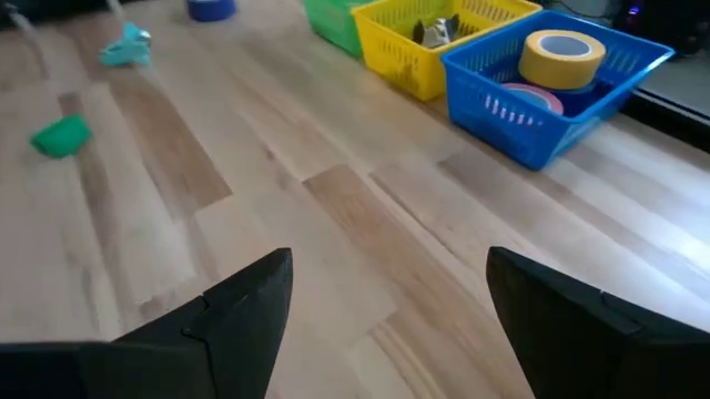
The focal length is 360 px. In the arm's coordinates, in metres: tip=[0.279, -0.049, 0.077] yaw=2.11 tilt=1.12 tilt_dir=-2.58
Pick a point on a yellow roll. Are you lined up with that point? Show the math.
Yellow roll: pixel (565, 55)
Spot straight below the gripper: (393, 365)
Error right in the image: about 0.148 m
Error up in the image: about 0.214 m
Image right, in the arm's axes = (cos(yaw), sin(yaw)) = (cos(2.11), sin(2.11)) = (-0.513, 0.858)
Image up, in the arm's axes = (-sin(yaw), cos(yaw)) = (-0.858, -0.513)
Move = error right * image right + error up * image up = 0.148 * (-0.513, 0.858) + 0.214 * (-0.858, -0.513) = (-0.260, 0.017) m
New position = tip + move = (0.279, -0.049) + (-0.260, 0.017) = (0.019, -0.032) m
Distance to move = sqrt((-0.260)^2 + 0.017^2) = 0.261 m
Lined up (within 0.02 m)? 0.261 >= 0.02, so no
